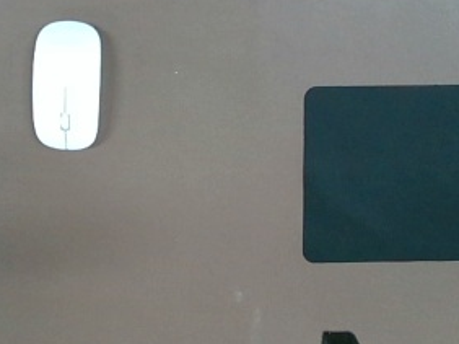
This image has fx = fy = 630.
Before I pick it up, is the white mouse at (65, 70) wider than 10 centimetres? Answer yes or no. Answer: No.
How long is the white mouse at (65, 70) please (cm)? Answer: ~11.1 centimetres.
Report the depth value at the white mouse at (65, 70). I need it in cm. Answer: ~54.3 centimetres.
